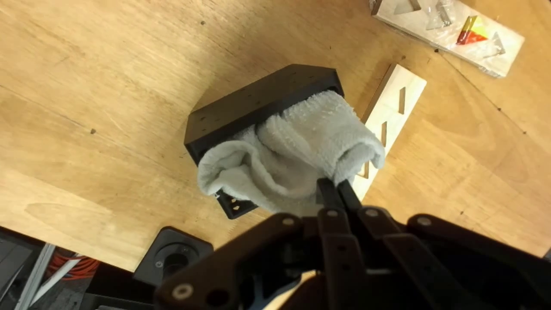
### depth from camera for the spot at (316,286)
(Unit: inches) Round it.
Close to 4 in.

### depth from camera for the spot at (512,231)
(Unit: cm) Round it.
About 55 cm.

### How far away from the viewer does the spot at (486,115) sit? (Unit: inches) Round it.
About 18 in.

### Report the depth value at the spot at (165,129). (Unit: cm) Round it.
I'd say 37 cm.

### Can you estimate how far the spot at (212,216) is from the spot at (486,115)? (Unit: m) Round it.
About 0.42 m apart.

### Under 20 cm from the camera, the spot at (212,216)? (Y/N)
N

